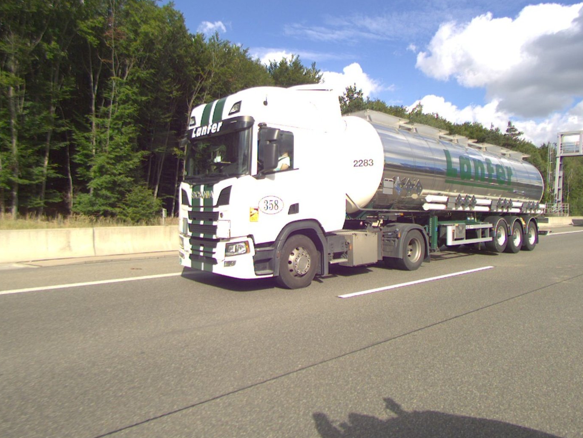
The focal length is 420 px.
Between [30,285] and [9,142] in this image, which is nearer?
[30,285]

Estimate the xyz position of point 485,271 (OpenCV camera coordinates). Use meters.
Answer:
(4.50, 1.16, 9.95)

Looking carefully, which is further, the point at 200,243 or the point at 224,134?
the point at 200,243

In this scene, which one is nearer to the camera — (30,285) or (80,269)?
(30,285)

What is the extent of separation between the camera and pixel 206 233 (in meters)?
8.65

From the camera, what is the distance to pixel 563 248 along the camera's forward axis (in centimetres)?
1559

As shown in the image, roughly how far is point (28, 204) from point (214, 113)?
95.3 feet

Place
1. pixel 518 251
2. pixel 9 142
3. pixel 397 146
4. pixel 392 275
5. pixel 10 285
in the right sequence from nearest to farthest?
pixel 10 285 < pixel 392 275 < pixel 397 146 < pixel 518 251 < pixel 9 142

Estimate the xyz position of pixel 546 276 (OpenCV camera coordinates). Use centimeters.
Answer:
(547, 118, 923)

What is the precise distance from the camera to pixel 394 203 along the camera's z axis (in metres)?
10.7

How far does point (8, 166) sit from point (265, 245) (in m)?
30.1

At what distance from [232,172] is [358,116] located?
4.06 metres

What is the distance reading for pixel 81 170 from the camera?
35.2 metres

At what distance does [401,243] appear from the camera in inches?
401

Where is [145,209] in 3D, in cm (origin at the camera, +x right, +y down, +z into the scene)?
(-1130, -72, 3243)

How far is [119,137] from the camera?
1333 inches

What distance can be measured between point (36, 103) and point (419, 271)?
3292 centimetres

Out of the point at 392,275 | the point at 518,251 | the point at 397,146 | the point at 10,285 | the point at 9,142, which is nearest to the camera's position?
the point at 10,285

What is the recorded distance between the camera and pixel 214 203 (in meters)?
8.29

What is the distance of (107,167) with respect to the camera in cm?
3301

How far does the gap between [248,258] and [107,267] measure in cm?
440

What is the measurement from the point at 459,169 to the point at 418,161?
2125 millimetres

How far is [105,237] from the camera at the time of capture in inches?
468
